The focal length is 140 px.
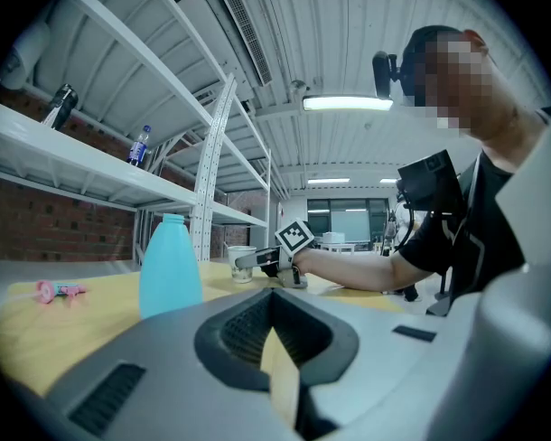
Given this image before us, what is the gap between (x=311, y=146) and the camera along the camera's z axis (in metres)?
2.758

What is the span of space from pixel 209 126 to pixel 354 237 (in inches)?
206.41

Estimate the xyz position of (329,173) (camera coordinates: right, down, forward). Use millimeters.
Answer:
(1636, -1448, 3884)

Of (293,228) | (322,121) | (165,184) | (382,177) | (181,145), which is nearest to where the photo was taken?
(293,228)

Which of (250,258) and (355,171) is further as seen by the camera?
(355,171)

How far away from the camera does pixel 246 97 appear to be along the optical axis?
131.2 cm

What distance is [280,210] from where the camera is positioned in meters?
2.501

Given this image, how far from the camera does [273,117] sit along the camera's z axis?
1.802m

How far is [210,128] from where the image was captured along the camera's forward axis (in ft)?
1.850

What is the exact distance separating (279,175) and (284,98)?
187.9 centimetres

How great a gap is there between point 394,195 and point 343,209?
2.209m

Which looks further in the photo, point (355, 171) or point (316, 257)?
point (355, 171)

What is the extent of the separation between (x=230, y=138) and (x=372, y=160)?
3.536m

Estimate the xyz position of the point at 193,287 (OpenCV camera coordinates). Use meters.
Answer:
(-0.098, 0.081, 0.140)

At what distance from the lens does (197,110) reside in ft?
1.516

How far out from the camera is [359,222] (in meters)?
4.592

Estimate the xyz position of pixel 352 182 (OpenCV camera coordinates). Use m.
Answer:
(2.764, -1.346, 4.430)

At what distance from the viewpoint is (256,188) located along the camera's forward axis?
151.2 cm

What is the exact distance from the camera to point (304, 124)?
2124mm

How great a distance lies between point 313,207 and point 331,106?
381.2cm

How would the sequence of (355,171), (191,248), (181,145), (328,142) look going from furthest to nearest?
(355,171) > (328,142) > (181,145) > (191,248)

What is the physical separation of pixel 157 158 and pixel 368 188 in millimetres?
5778

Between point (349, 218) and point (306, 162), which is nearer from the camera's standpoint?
point (306, 162)
